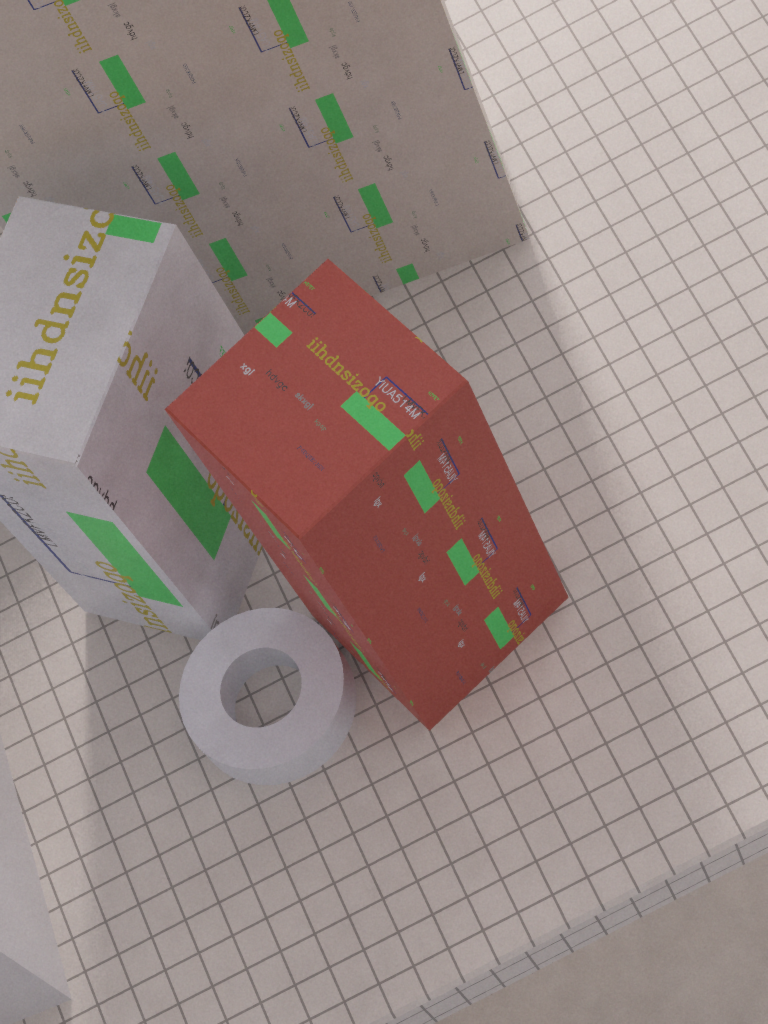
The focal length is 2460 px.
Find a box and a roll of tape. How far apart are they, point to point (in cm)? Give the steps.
Box: pixel (374, 490), depth ≈ 77.4 cm
Roll of tape: pixel (236, 664), depth ≈ 93.3 cm
Difference in the image plane ≈ 8.4 cm
Depth difference = 93.3 - 77.4 = 15.9 cm
Straight-line distance = √(difference in the image plane² + depth difference²) = √(8.4² + 15.9²) = 18.0 cm
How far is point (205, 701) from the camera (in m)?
0.926
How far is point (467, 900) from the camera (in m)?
0.888
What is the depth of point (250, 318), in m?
0.996
